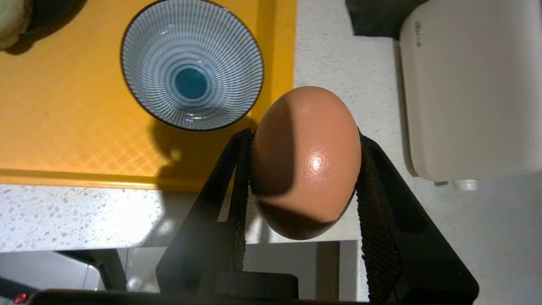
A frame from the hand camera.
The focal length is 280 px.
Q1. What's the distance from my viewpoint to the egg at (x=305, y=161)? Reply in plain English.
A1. The egg at (x=305, y=161) lies at roughly 0.099 metres from the camera.

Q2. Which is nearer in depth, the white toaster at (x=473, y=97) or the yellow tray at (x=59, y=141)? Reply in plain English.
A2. Of the white toaster at (x=473, y=97) and the yellow tray at (x=59, y=141), the shallower in depth is the yellow tray.

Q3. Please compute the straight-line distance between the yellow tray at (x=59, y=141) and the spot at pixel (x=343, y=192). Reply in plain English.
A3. From the yellow tray at (x=59, y=141) to the spot at pixel (x=343, y=192) it is 0.236 metres.

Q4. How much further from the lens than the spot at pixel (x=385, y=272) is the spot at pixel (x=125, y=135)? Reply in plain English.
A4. Behind the spot at pixel (x=385, y=272), at a greater camera distance, sits the spot at pixel (x=125, y=135), by 0.165 metres.

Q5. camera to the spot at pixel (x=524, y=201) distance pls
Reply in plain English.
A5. From the viewpoint of this photo, the spot at pixel (x=524, y=201) is 0.441 metres away.

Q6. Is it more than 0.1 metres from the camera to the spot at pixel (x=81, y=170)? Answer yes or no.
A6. Yes.

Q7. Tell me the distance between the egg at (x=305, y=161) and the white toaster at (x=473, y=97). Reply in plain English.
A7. The segment joining the egg at (x=305, y=161) and the white toaster at (x=473, y=97) has a length of 0.282 metres.

